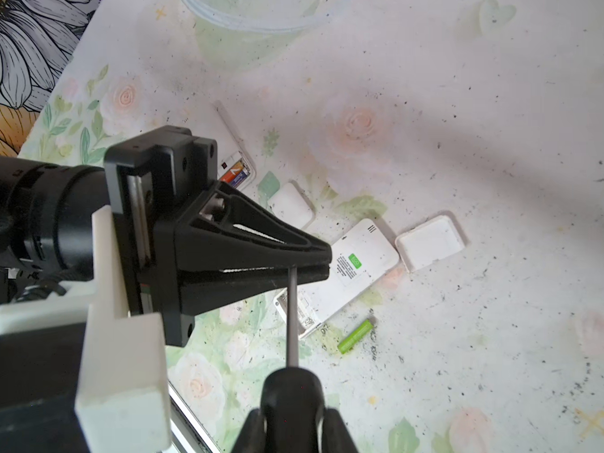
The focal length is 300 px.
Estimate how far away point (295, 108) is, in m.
0.370
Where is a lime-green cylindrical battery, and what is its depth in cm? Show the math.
Location: (362, 330)
Edges: (339, 351), (371, 322)
Apparent size = sqrt((371 - 339)^2 + (351 - 322)^2) = 43 px
Real size ≈ 4.2 cm
Distance from the camera = focal length * real size / apparent size = 300 * 4.2 / 43 = 29.3 cm
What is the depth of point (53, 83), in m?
0.580
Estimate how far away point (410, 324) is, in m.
0.298
